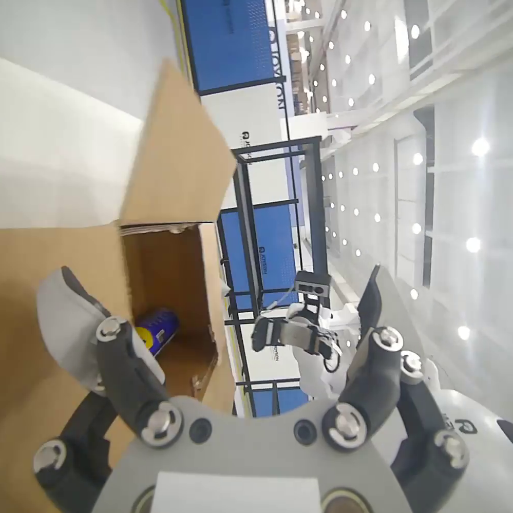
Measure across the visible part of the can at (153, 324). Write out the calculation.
Actual span ≈ 6.2 cm
Edge pixels: (145, 316), (169, 340)
Span in pixels = √((169 - 145)² + (340 - 316)²) = 34 px
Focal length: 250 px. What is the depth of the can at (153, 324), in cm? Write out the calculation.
Distance = focal length · actual span / span in pixels = 250 · 6.2 / 34 = 45.6 cm
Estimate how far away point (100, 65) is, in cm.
132.6
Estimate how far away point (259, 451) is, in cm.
5.3
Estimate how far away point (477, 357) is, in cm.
447.4
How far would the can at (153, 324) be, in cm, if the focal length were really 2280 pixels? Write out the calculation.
Distance = focal length · actual span / span in pixels = 2280 · 6.2 / 34 = 415.8 cm
